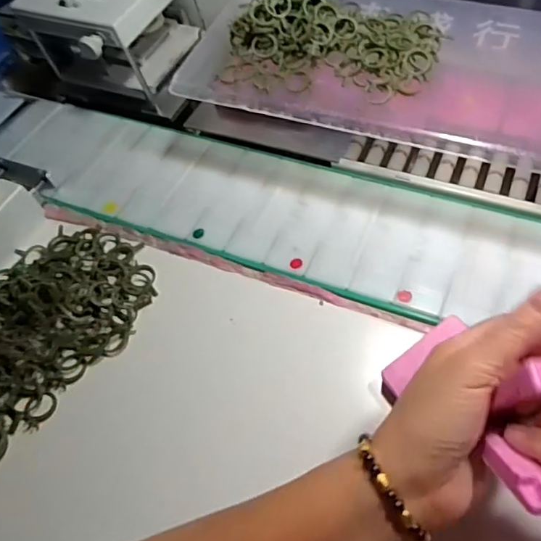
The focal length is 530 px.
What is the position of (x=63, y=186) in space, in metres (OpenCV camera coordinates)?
(-0.192, -0.084, 0.540)

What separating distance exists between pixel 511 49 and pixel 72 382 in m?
0.433

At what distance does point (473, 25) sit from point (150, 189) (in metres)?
0.329

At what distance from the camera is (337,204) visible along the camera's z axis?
461 millimetres

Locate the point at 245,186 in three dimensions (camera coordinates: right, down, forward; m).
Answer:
(-0.019, -0.080, 0.494)

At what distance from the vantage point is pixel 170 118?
57.8 centimetres

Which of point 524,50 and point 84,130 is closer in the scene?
point 524,50

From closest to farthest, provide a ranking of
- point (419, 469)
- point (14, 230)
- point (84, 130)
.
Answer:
1. point (419, 469)
2. point (14, 230)
3. point (84, 130)

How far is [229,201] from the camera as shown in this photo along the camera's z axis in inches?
19.21

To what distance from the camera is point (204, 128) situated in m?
0.566

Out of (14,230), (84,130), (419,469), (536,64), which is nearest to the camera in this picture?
(419,469)

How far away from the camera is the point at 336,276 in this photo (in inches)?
16.77

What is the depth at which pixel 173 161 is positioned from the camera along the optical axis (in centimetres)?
53.2

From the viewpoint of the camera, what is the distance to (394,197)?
452mm

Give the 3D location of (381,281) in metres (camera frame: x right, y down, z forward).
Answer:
(0.092, 0.007, 0.416)

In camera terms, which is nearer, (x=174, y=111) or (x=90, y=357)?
(x=90, y=357)

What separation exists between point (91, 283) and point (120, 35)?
230 mm

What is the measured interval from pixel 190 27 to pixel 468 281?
445 millimetres

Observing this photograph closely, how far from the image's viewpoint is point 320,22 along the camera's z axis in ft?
1.354

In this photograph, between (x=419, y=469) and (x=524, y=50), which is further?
(x=524, y=50)

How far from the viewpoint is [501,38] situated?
0.398m

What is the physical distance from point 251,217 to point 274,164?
2.61 inches

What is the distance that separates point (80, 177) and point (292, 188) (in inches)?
8.42
